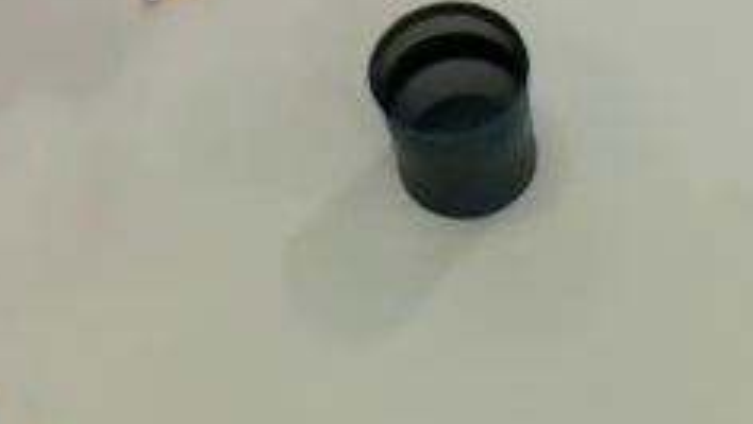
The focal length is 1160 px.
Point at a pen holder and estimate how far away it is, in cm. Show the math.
Location: (451, 62)
Endpoints: (444, 3), (461, 219)
Span in pixels = sqrt((461 - 444)**2 + (219 - 3)**2) = 217 px
Physical span ~ 12.1 cm
Depth = focal length * physical span / span in pixels = 1160 * 12.1 / 217 = 64.7 cm
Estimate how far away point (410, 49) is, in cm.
60.3
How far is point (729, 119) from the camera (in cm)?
65.5
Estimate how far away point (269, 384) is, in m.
0.639
